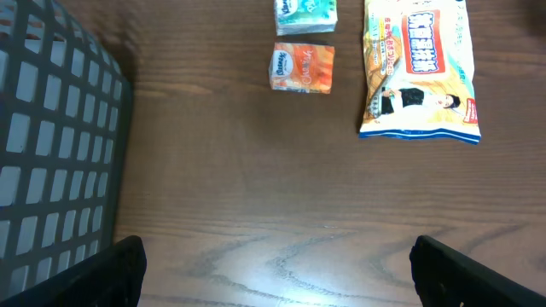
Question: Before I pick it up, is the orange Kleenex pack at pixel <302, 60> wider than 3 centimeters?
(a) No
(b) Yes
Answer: b

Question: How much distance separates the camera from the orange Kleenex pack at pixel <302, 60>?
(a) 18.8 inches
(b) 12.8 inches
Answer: b

